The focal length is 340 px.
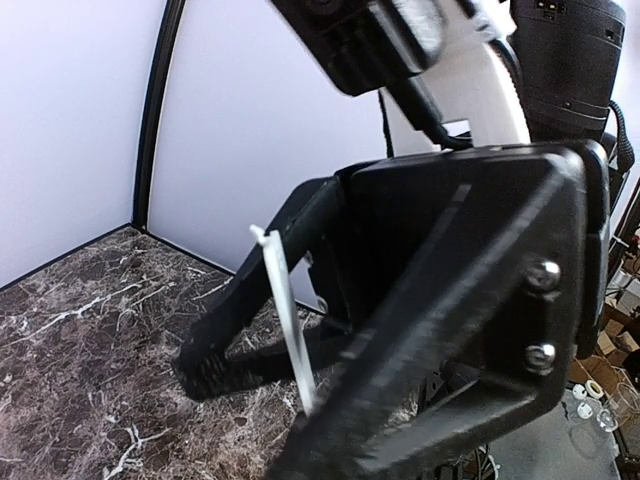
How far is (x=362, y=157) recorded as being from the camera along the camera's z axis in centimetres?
60.6

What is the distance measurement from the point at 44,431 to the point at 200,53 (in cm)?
72.0

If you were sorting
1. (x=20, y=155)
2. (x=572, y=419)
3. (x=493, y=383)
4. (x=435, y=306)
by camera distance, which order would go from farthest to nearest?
(x=572, y=419) → (x=20, y=155) → (x=493, y=383) → (x=435, y=306)

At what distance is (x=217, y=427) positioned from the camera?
38.2cm

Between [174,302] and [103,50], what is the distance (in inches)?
19.50

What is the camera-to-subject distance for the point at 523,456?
42.4 centimetres

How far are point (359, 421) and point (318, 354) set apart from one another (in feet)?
0.212

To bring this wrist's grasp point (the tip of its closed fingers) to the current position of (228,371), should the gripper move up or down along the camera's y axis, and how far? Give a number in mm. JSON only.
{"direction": "up", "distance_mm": 17}

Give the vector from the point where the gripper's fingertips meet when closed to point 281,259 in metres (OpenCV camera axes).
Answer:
(-0.011, -0.049, 0.002)

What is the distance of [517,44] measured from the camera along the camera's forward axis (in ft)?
0.362

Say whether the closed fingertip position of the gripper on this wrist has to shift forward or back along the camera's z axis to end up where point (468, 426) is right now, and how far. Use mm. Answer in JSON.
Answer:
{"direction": "back", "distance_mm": 30}

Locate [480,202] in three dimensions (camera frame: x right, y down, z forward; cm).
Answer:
(3.3, -0.8, 6.2)

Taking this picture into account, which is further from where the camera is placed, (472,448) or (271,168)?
(271,168)

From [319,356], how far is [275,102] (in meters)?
0.595

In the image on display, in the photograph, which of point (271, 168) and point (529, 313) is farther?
point (271, 168)

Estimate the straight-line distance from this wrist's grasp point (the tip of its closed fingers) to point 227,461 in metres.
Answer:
0.342

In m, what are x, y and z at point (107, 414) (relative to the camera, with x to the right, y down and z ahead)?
(-0.255, 0.216, 0.339)

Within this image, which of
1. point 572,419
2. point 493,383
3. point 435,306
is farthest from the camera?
point 572,419

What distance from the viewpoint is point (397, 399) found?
52 mm

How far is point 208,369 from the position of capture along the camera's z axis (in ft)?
0.283

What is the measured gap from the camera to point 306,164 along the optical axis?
0.643 m

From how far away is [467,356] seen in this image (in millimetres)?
81

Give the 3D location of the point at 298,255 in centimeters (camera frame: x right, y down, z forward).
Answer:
(-0.4, 0.4, 10.3)

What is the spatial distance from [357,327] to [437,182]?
0.196ft

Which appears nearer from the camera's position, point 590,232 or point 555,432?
point 590,232

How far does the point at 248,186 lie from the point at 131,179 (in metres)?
0.303

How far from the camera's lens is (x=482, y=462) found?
16.00 inches
